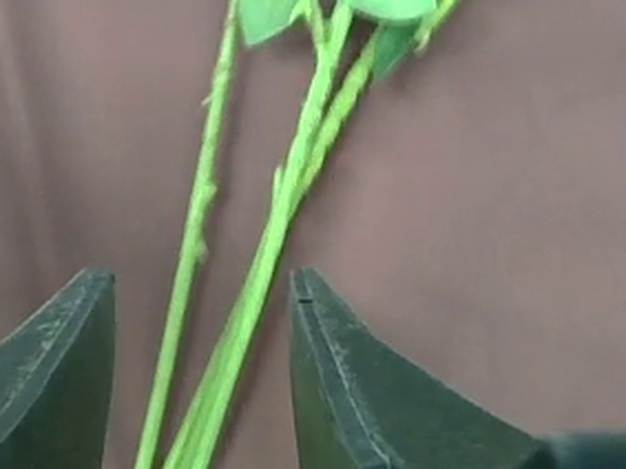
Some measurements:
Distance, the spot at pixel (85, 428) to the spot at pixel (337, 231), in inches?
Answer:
6.3 inches or so.
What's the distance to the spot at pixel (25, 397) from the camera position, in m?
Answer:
About 0.089 meters.
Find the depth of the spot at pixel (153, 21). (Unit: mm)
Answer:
Depth: 275 millimeters.
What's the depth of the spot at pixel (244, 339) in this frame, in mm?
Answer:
Maybe 264 millimeters.
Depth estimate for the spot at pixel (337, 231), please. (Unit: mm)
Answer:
272 millimeters, roughly.
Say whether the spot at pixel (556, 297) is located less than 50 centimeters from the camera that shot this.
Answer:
yes
